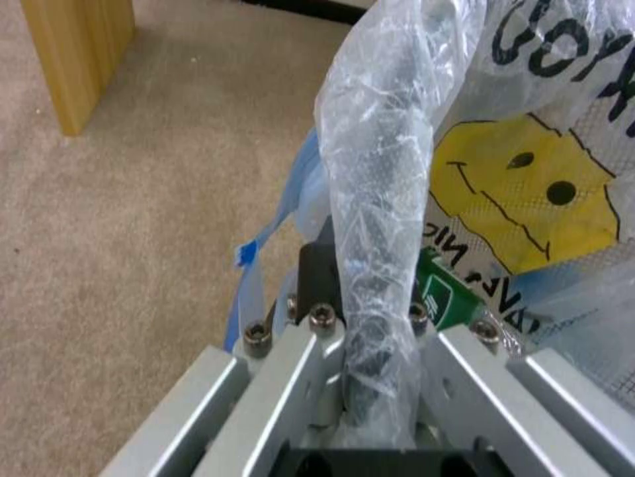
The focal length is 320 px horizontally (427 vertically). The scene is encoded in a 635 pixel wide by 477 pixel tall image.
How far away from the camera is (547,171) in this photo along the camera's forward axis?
183 mm

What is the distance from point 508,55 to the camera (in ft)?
0.494

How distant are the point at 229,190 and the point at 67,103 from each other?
0.293 meters

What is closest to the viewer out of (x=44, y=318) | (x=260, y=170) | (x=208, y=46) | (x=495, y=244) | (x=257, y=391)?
(x=257, y=391)

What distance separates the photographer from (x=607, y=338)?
189 millimetres

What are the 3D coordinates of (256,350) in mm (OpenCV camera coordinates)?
(-18, 25, 95)

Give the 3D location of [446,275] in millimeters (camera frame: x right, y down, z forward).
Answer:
(83, 19, 210)

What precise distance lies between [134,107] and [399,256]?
2.389 feet

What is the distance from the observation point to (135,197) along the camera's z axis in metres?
0.543

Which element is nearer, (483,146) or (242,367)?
(242,367)

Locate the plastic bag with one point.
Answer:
(377, 218)

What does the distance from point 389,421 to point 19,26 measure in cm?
104.3

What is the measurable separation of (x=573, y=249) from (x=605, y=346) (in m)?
0.047

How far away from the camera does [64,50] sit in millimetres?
532

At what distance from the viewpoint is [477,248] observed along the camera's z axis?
9.29 inches

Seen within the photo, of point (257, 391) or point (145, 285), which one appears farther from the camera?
point (145, 285)

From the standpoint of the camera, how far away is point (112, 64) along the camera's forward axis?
2.347ft

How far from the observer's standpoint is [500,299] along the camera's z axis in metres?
0.237
